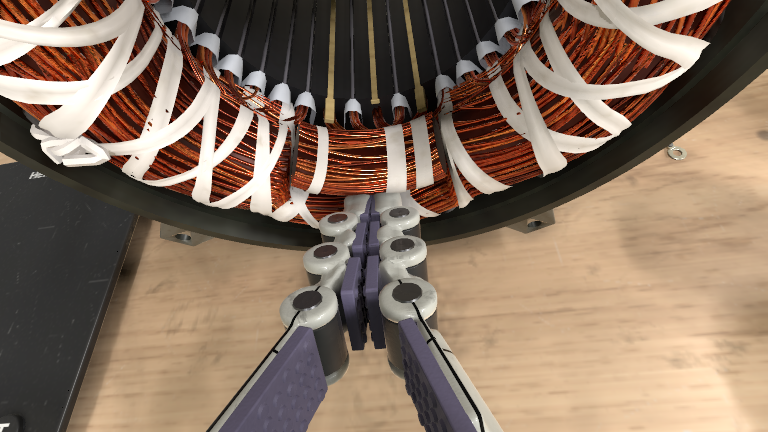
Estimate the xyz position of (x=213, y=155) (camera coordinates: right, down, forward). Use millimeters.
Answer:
(-63, -22, 132)

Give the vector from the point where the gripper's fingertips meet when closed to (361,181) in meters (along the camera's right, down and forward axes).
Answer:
(-0.005, -0.021, 0.000)

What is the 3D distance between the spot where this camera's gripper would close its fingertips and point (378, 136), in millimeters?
43

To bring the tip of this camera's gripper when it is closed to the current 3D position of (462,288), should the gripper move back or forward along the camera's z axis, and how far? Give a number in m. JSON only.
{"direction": "forward", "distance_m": 0.047}

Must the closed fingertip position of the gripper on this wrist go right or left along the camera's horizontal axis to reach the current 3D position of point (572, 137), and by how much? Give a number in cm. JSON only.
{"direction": "right", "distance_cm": 6.9}

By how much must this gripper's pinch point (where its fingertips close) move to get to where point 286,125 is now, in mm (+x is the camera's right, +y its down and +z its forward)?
(-39, -46, 9)

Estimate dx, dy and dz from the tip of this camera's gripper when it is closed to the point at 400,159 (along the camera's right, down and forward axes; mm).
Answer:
(11, -30, 0)

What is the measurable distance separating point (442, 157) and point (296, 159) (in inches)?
2.43

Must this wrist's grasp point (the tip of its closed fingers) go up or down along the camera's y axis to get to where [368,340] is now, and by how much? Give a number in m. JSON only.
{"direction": "down", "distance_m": 0.061}

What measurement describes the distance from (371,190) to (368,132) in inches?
1.18

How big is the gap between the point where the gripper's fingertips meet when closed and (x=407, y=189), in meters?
0.023

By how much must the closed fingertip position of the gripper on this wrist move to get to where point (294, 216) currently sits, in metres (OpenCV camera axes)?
(-0.036, -0.006, 0.013)

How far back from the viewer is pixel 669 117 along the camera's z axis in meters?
0.124

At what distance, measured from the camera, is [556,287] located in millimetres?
188

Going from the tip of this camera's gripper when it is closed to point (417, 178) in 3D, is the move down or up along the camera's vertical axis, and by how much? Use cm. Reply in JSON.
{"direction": "up", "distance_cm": 2.2}

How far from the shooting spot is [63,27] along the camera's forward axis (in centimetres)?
8.6

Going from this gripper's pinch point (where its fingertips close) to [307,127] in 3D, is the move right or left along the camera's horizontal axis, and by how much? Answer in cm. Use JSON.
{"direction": "left", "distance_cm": 2.9}

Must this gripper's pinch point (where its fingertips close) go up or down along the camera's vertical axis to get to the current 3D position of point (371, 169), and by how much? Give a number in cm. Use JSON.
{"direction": "up", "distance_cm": 2.6}

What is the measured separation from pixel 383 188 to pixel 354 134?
0.030 m

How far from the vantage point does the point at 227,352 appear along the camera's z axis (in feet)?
0.660
